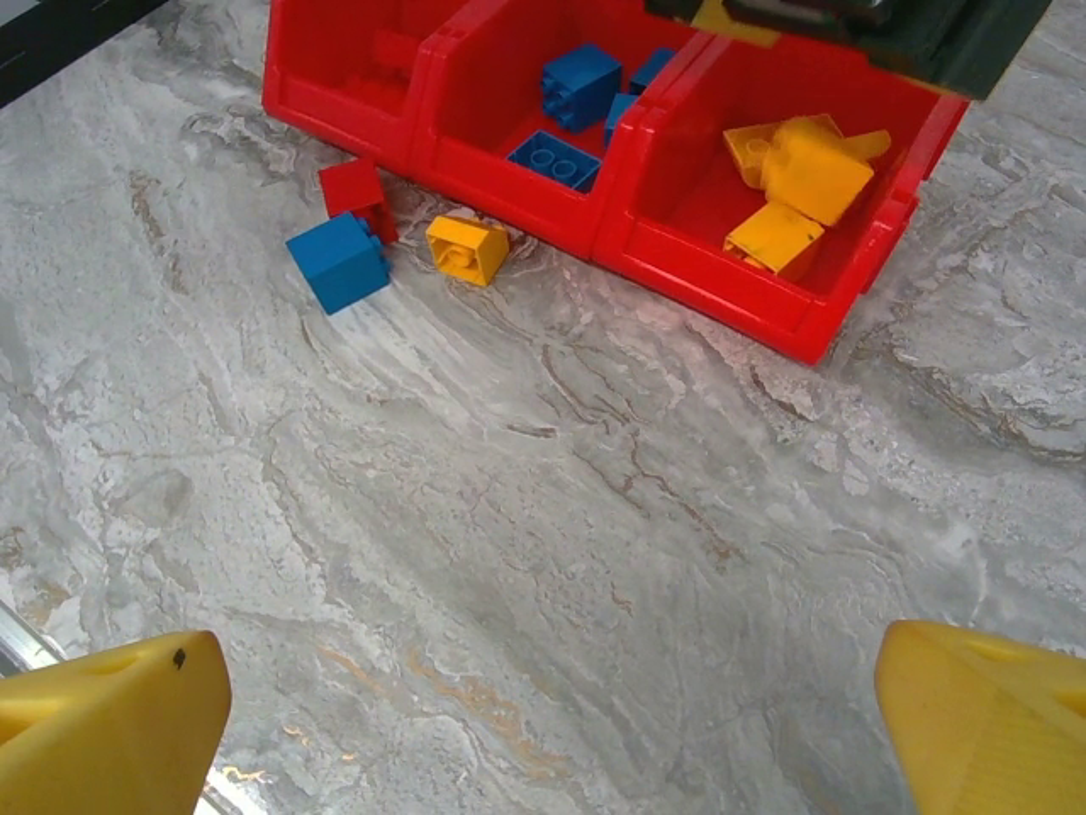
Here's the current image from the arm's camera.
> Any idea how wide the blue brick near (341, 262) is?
About 0.04 m
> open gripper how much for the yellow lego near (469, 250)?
About 0.04 m
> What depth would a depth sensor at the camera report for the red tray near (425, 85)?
About 0.35 m
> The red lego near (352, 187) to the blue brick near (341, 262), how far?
About 0.05 m
